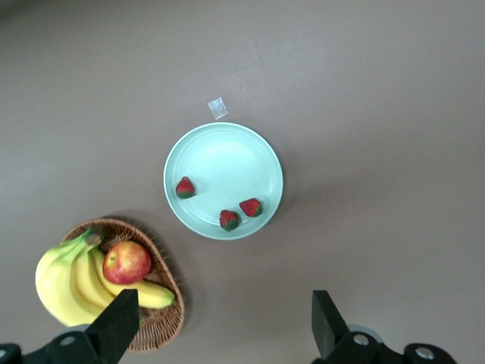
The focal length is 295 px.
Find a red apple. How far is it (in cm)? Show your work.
Pixel: (126, 262)
Edges: (103, 262), (151, 262)
Apparent size = 151 − 103 = 48 px
Real size ≈ 7.9 cm
Distance from the camera = focal length × real size ÷ apparent size = 295 × 7.9 ÷ 48 = 48.6 cm
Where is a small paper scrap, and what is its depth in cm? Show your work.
Pixel: (217, 108)
Edges: (213, 99), (222, 117)
Apparent size = √((222 − 213)² + (117 − 99)²) = 20 px
Real size ≈ 3.1 cm
Distance from the camera = focal length × real size ÷ apparent size = 295 × 3.1 ÷ 20 = 45.7 cm
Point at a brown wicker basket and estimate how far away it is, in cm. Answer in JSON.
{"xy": [155, 326], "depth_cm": 57.5}
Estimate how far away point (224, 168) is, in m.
0.495
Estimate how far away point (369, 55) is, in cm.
44.2
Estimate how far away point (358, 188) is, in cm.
49.0
